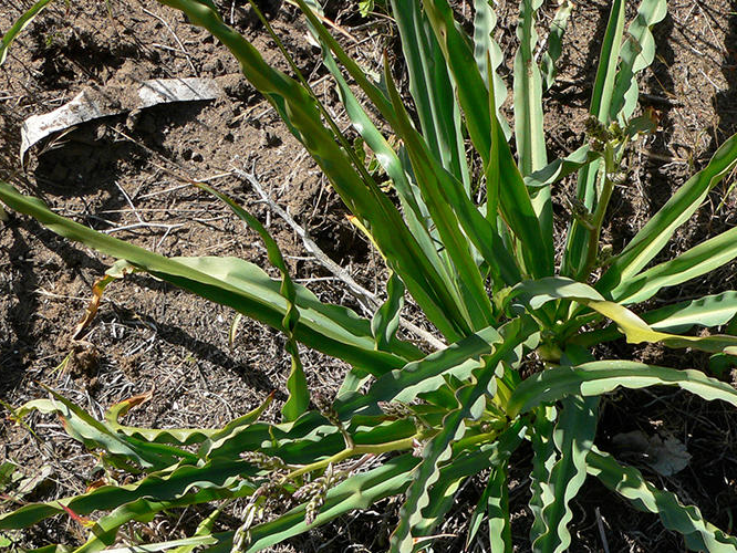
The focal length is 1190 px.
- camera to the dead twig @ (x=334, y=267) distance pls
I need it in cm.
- 83.2 cm
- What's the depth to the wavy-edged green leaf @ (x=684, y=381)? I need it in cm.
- 63.9 cm
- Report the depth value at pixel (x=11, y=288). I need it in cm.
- 86.0 cm
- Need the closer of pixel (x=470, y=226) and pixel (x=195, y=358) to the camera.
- pixel (x=470, y=226)
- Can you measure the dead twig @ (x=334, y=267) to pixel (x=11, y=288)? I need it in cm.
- 24.0 cm
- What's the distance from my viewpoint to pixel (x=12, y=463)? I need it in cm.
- 82.8 cm
